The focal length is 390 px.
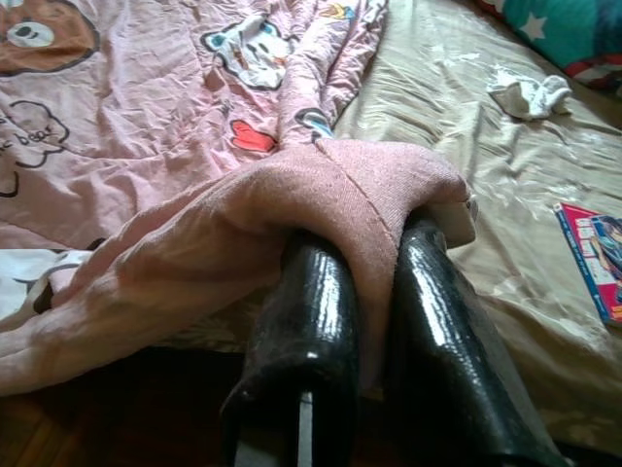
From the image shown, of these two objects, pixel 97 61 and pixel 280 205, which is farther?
pixel 97 61

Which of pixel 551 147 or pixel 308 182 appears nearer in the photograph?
pixel 308 182

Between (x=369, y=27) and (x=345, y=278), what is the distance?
780 mm

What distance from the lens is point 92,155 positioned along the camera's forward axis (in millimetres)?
451

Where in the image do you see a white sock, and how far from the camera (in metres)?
[529, 95], 0.769 metres

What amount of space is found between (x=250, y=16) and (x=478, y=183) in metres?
0.480

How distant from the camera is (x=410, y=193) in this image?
0.255 feet

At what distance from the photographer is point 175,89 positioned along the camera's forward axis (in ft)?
1.774

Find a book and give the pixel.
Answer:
[593,259]

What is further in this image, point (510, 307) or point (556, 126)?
point (556, 126)

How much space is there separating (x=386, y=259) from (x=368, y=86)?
25.78 inches

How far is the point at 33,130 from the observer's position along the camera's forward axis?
1.469 feet

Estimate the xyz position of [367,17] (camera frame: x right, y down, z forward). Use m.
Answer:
(0.114, -0.410, 0.732)

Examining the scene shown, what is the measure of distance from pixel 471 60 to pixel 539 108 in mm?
170

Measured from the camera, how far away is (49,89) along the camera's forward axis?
19.61 inches

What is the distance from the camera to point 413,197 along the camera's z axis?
78 mm

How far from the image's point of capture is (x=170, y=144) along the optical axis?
1.567 ft

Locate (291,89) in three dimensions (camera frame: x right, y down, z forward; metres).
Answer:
(-0.025, -0.204, 0.550)

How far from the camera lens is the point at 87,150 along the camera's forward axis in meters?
0.452
